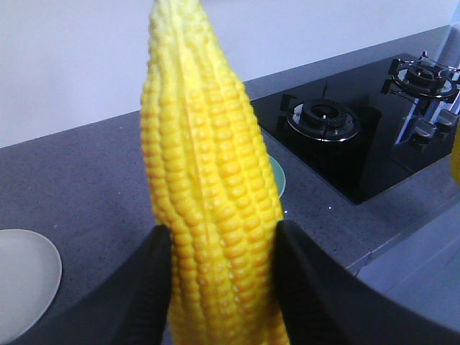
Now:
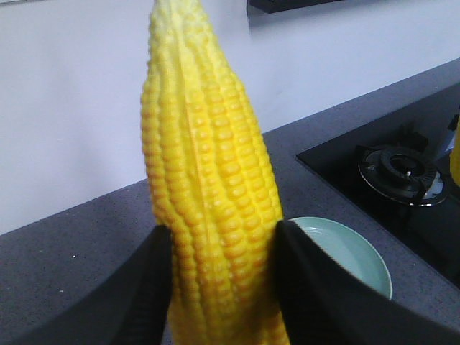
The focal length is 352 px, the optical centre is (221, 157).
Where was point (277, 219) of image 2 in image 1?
on the gripper
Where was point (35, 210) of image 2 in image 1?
[15, 134]
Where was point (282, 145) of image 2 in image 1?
hidden
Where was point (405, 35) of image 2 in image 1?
[342, 11]
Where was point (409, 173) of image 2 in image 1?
[324, 116]
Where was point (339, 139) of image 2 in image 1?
[277, 95]
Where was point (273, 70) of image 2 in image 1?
[216, 32]
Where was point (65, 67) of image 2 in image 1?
[35, 15]
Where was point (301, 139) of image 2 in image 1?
hidden
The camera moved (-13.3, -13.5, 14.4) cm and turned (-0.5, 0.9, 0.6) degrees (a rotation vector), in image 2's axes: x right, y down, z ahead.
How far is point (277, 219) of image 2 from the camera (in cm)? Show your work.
Same point in image 1: it moves with the camera, so can't triangulate
Depth by eye ≈ 11.7 cm
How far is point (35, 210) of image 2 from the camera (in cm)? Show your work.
Same point in image 1: (15, 134)
Lens distortion: small
Corrected for the turn = (15, 134) rotated by (0.5, -0.9, -0.6) degrees = (7, 133)
Shift in y = 133 - 210 = -77 px
Pixels from centre = 133 - 157 = -24 px
Depth = (focal length · move down - pixels from centre · move ahead) / shift = (352 · (-13.5) - (-24) · 14.4) / (-77) = (-4752 - (-345.6)) / (-77) = -4406.4 / (-77) = 57.2 cm
